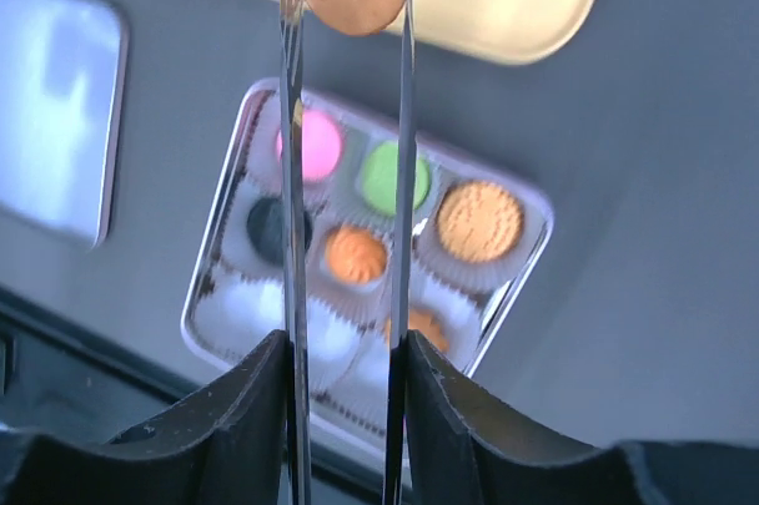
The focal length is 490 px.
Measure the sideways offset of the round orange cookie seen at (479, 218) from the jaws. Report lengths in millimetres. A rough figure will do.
75 to the right
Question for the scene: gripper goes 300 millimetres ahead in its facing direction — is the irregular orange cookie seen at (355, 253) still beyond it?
nope
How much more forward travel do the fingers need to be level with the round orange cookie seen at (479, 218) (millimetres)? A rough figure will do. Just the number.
128
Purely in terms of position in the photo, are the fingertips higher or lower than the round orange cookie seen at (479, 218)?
lower
